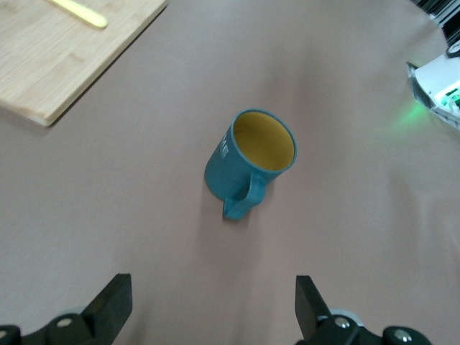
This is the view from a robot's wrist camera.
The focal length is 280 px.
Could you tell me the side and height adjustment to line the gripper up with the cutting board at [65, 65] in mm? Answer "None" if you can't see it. left by 194 millimetres; up by 181 millimetres
